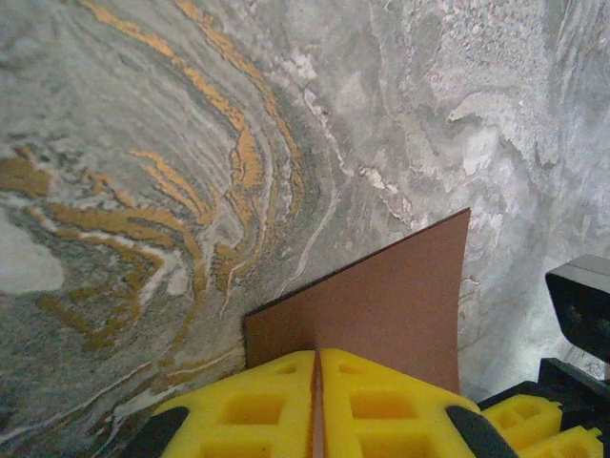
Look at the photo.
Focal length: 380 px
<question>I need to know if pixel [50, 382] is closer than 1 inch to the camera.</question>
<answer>No.</answer>
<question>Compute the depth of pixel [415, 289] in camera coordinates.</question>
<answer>~120 millimeters.</answer>
